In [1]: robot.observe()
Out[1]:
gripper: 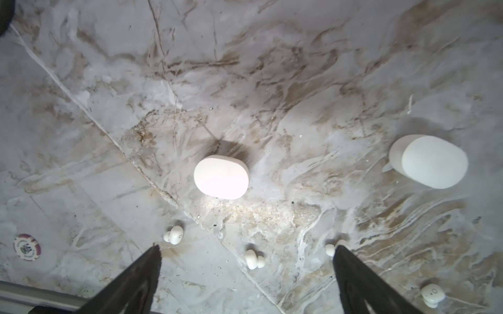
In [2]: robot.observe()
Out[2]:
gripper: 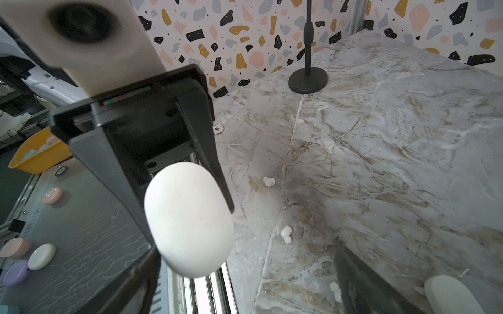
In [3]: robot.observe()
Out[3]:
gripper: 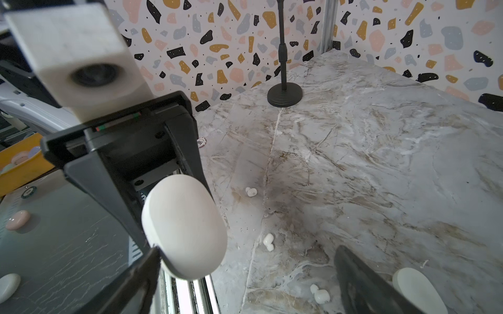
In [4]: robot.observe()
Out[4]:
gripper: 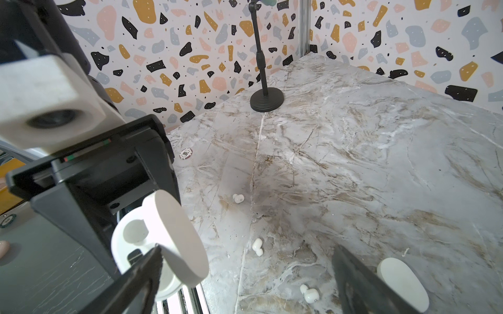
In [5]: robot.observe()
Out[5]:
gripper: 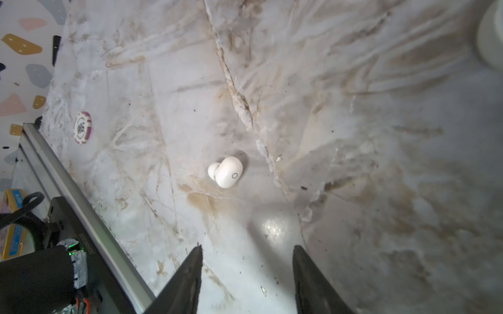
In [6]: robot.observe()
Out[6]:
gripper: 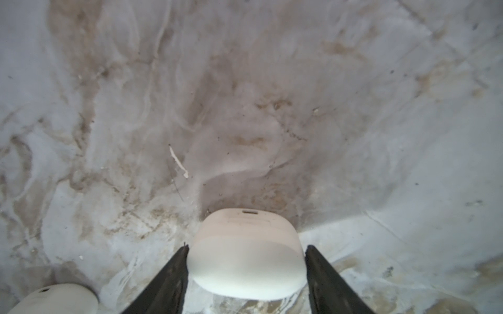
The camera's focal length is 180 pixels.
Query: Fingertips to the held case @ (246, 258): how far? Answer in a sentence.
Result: The Euclidean distance from the gripper fingertips to the held case @ (246, 258) is 1.3 cm.
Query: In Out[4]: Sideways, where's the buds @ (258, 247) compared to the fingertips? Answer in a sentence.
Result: Seen from the wrist camera, the buds @ (258, 247) are offset from the fingertips by 2.2 cm to the right.
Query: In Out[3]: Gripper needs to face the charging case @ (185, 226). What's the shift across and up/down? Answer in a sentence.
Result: Depth aside, aligning with the charging case @ (185, 226) needs a move of 3.6 cm to the left and 0.3 cm up.
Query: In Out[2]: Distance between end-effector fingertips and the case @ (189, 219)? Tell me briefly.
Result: The case @ (189, 219) sits 3.5 cm from the gripper's fingertips.
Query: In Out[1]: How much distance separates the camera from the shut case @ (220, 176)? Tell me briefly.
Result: The depth at the shut case @ (220, 176) is 18.5 cm.
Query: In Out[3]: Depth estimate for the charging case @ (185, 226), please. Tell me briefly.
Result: The depth of the charging case @ (185, 226) is 10.7 cm.
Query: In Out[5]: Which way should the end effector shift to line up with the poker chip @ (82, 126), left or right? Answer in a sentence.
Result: The side of the gripper that the poker chip @ (82, 126) is on is the left.
